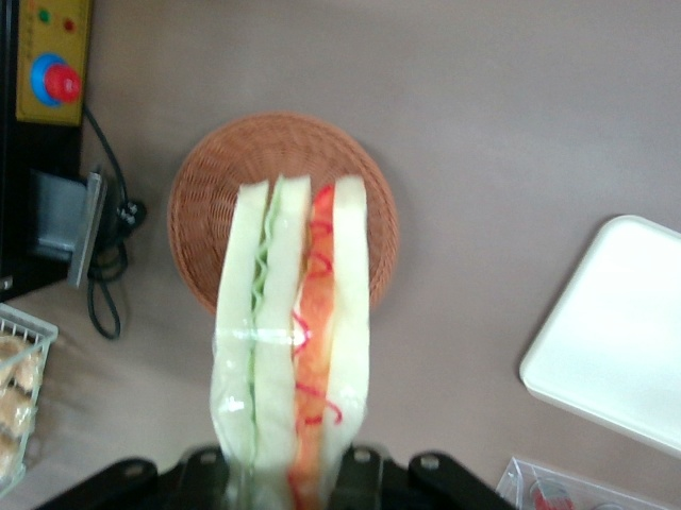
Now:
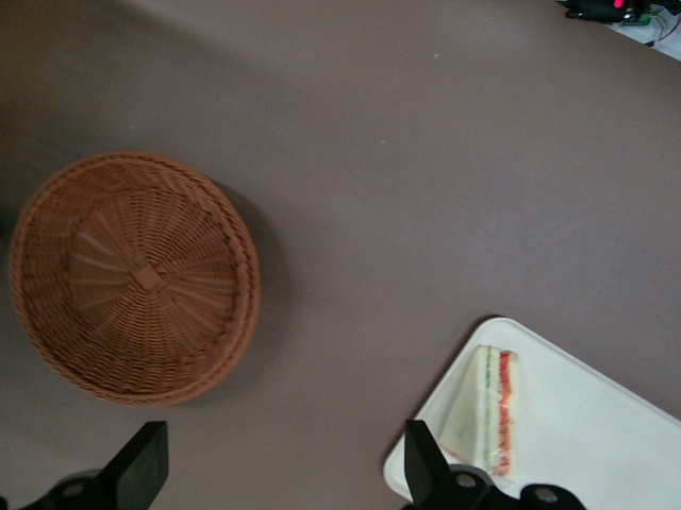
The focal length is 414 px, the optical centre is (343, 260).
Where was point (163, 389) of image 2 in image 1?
hidden
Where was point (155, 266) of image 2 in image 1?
hidden
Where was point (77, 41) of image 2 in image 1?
[187, 18]
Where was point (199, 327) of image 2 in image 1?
hidden
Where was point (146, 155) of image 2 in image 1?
[278, 113]
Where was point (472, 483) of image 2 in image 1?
on the gripper
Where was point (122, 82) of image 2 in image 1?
[234, 49]
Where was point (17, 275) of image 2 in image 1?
[181, 242]
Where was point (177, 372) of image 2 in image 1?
hidden
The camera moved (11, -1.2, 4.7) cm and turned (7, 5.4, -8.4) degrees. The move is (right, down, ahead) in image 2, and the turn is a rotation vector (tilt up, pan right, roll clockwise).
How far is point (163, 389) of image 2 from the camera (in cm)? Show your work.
Same point in image 1: hidden, so can't triangulate
Depth ≈ 47.6 cm
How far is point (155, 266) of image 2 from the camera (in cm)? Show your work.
Same point in image 1: hidden, so can't triangulate
Depth ≈ 48.9 cm
